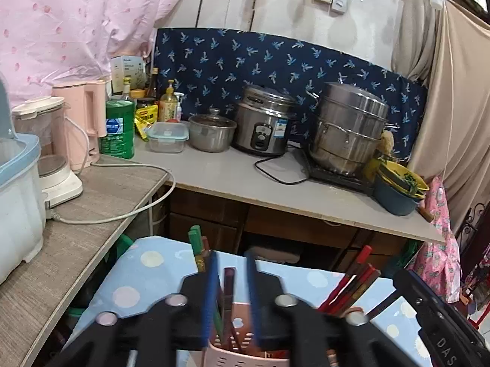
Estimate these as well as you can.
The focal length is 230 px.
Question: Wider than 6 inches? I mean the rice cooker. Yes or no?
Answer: Yes.

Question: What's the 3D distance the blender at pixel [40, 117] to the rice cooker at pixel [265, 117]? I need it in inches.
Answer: About 28.5 inches, straight-line.

